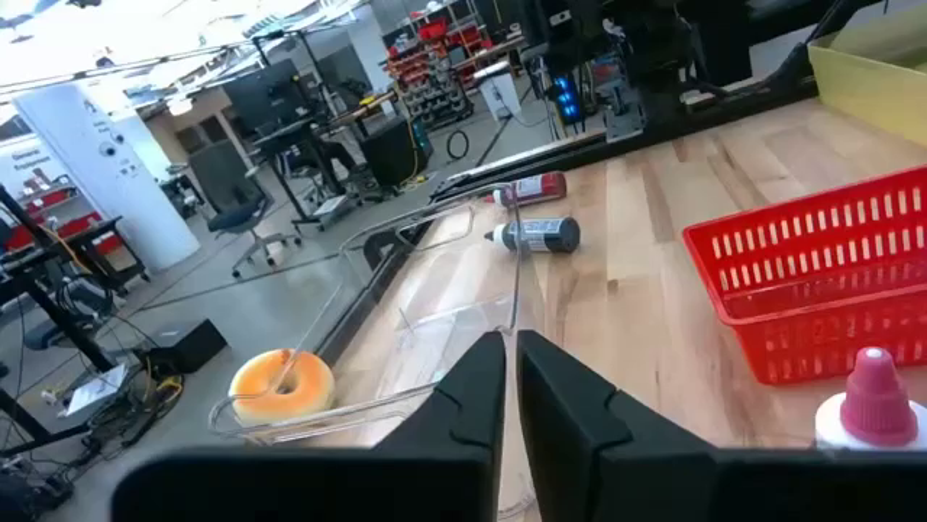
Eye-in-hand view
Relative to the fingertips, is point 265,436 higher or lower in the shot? Lower.
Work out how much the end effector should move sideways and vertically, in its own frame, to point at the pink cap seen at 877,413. 10.4 cm right, 2.8 cm down.
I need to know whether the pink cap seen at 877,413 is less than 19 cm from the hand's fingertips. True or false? True.
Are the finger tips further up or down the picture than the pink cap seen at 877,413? Up.
